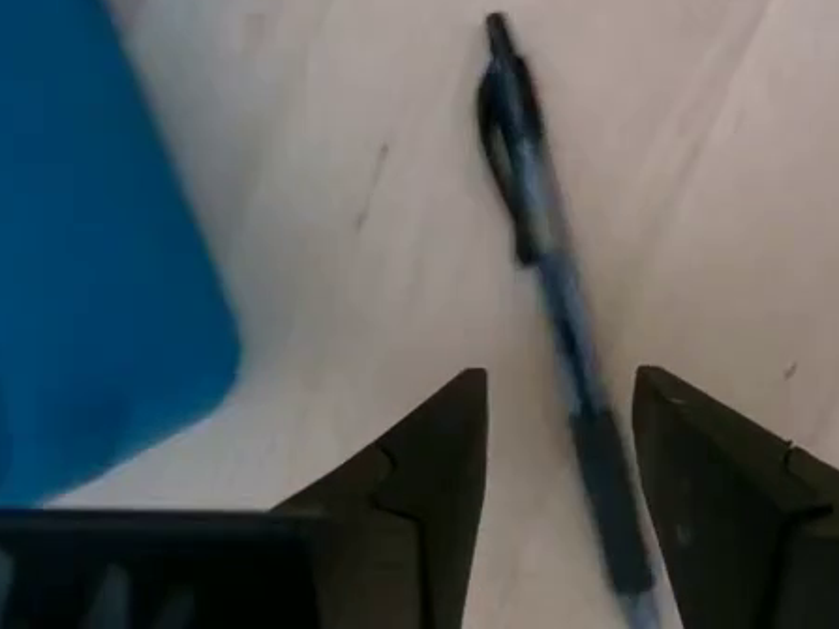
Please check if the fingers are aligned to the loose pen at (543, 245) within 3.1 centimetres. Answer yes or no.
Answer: yes
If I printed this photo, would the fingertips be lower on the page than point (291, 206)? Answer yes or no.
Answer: yes
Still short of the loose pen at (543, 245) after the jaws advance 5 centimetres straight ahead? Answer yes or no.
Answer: no
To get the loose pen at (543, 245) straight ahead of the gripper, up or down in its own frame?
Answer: up
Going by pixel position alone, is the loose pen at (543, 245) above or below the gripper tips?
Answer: above
